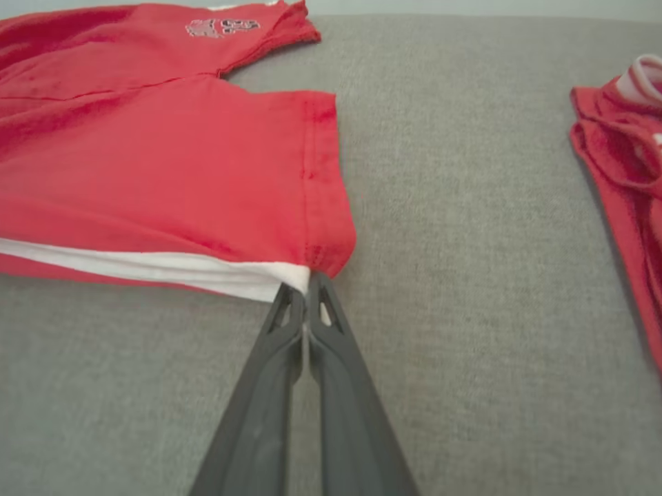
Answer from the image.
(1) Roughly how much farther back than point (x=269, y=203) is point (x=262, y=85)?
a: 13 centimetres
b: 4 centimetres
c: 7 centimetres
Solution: c
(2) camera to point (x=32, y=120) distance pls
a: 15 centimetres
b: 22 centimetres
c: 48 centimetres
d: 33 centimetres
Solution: b
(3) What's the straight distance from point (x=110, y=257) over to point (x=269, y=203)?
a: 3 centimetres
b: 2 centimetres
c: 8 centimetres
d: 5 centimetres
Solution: c
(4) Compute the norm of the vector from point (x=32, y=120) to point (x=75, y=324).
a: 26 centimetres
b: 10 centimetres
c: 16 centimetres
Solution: c
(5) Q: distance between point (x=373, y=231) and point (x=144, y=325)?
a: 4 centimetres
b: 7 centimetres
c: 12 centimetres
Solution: c
